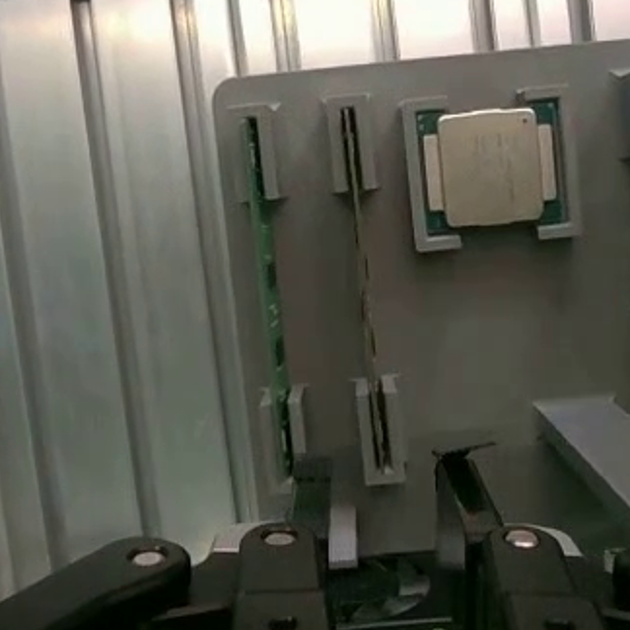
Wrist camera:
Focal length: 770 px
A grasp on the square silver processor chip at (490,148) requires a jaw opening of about 1.5 in.
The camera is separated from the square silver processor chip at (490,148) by 11.4 in.
